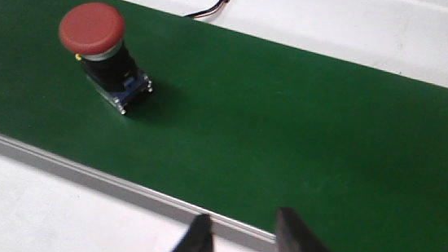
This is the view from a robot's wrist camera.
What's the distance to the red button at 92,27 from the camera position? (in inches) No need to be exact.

approximately 9 inches

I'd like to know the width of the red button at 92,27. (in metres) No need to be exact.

approximately 0.04 metres

